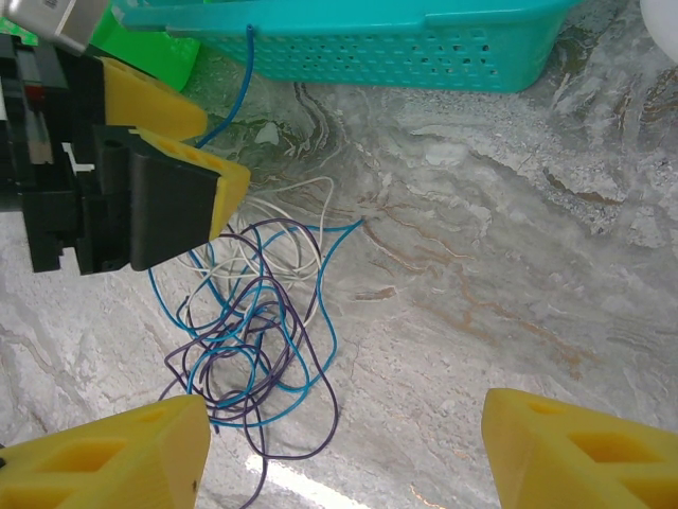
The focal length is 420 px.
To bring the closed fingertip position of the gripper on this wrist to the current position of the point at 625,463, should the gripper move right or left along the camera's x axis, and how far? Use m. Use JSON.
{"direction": "right", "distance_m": 0.041}

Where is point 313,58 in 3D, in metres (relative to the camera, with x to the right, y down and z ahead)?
(-0.016, -0.115, 0.242)

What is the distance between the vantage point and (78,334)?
0.333 metres

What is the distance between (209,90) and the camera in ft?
1.122

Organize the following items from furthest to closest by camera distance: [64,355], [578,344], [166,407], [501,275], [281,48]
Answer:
[64,355] > [281,48] > [501,275] > [578,344] > [166,407]

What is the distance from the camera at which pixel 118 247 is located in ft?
0.596

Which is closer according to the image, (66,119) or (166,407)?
(166,407)

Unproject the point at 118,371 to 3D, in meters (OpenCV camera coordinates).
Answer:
(-0.165, 0.087, 0.306)

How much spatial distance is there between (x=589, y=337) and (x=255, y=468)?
194 mm

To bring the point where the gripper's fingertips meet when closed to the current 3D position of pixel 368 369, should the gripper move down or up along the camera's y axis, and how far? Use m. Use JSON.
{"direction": "down", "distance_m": 0.028}

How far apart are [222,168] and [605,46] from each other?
0.211 meters

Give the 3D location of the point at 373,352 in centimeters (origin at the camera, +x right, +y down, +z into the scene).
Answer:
(1.8, 5.4, 23.1)

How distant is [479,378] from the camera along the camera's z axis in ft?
0.674

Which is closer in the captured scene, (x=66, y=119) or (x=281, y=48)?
(x=66, y=119)

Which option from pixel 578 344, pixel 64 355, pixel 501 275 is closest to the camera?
pixel 578 344

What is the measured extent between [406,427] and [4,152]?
0.706 feet

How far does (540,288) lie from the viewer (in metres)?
0.204

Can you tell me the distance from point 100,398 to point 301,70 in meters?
0.277

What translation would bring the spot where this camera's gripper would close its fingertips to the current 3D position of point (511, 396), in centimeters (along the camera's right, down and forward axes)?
(3.4, -0.6, -0.9)

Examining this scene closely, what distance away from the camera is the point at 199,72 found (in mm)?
352

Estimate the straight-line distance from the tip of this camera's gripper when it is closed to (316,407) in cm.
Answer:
15.2

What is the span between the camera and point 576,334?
0.193m

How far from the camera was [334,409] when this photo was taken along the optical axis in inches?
9.11

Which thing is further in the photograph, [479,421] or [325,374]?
[325,374]

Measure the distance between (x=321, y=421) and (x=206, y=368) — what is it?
0.289 ft

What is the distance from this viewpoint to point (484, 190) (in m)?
0.228

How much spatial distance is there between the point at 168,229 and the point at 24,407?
280mm
